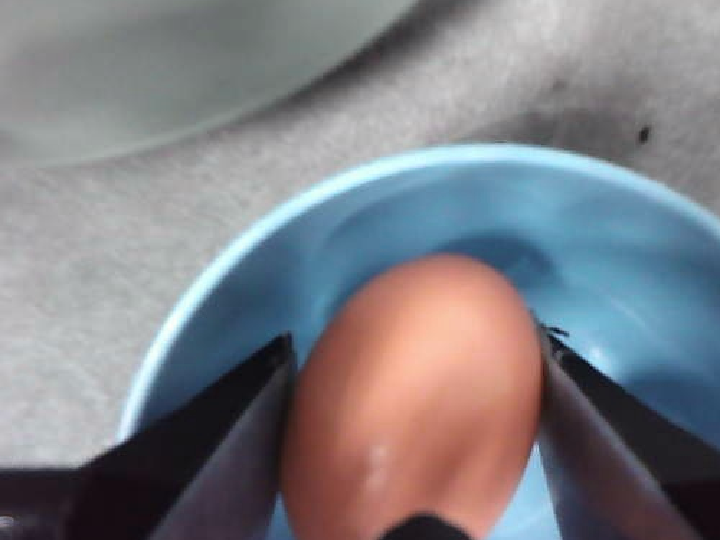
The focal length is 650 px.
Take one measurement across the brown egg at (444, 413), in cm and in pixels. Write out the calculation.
Real size: about 4.2 cm
Edges: (290, 413), (537, 413)
Size in the image = 537 - 290 = 247 px
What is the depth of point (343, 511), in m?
0.096
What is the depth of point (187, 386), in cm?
11.2
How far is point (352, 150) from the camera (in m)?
0.160
